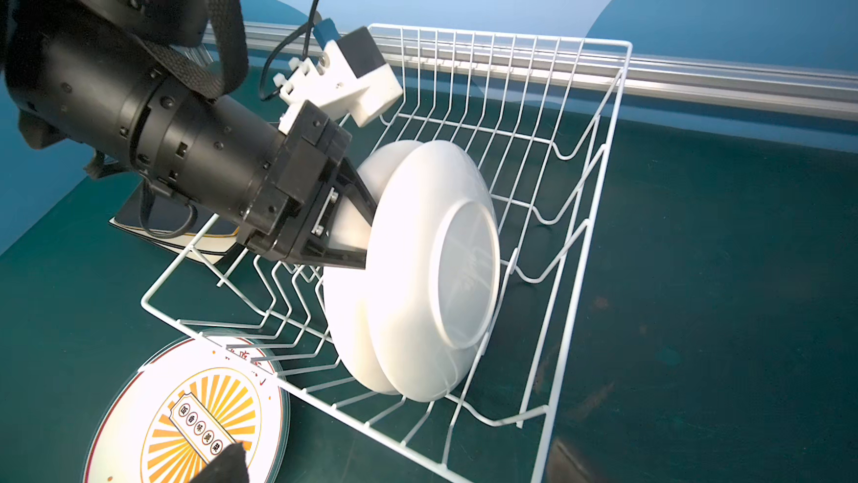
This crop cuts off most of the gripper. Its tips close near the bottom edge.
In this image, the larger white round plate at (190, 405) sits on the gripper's left.
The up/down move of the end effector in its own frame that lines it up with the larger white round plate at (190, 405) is 181mm down.
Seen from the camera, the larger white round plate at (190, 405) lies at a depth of 337mm.
